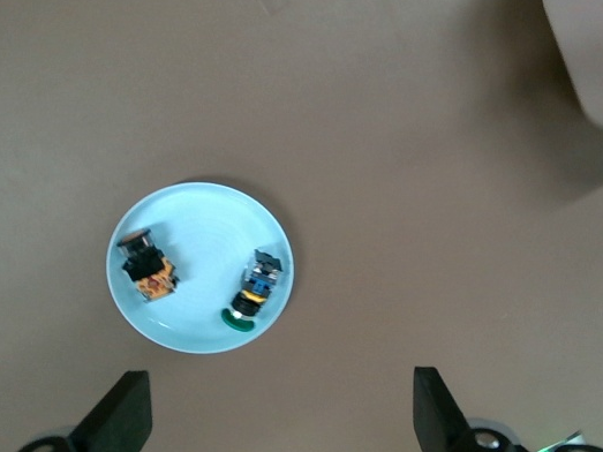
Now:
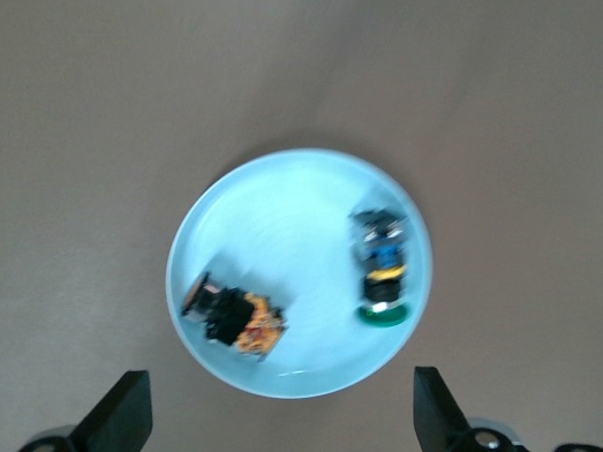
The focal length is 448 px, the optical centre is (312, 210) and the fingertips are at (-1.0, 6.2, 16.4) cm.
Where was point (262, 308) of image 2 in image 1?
[167, 271]
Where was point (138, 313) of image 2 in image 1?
[89, 226]
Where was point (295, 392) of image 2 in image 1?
[154, 337]
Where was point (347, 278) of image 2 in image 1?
[229, 286]
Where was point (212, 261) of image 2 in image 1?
[156, 224]
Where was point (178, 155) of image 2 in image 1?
[177, 152]
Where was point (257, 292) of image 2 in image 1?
[170, 260]
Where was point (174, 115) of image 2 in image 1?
[190, 129]
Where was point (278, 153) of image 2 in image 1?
[234, 190]
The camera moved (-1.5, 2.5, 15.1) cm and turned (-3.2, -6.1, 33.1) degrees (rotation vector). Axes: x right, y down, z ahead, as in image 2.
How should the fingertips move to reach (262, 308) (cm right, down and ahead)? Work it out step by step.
Same point in image 1: (167, 271)
Lens distortion: small
Corrected for the turn = (167, 271) rotated by (3.2, 6.1, -33.1) degrees = (264, 300)
Parallax in y = 300 − 308 = -8 px, too small to triangulate
Depth by eye ≈ 31.8 cm
Right of the camera = (x − centre x) × depth ÷ focal length = (262 − 312) × 31.8 ÷ 448 = -3.5 cm
Down from the camera = (y − centre y) × depth ÷ focal length = (308 − 210) × 31.8 ÷ 448 = 7.0 cm
Offset = (right, down, depth) − fingertips = (-3.5, 7.0, 31.8) − (-1.0, 6.2, 16.4) = (-2.5, 0.8, 15.4) cm
Between the fingers? no
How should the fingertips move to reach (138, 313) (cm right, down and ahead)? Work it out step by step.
Same point in image 1: (89, 226)
Lens distortion: small
Corrected for the turn = (89, 226) rotated by (3.2, 6.1, -33.1) degrees = (180, 302)
Parallax in x = 180 − 138 = 42 px
Pixels from centre = 180 − 312 = -132 px
Depth = (focal length × move right − pixels from centre × move ahead) ÷ parallax = (448 × (-1.5) − (-132) × 15.1) ÷ 42 = (-672 − (-1993.2)) ÷ 42 = 1321.2 ÷ 42 = 31.5 cm
Right of the camera = (x − centre x) × depth ÷ focal length = (138 − 312) × 31.5 ÷ 448 = -12.2 cm
Down from the camera = (y − centre y) × depth ÷ focal length = (313 − 210) × 31.5 ÷ 448 = 7.2 cm
Offset = (right, down, depth) − fingertips = (-12.2, 7.2, 31.5) − (-1.0, 6.2, 16.4) = (-11.2, 1.0, 15.1) cm
Between the fingers? no
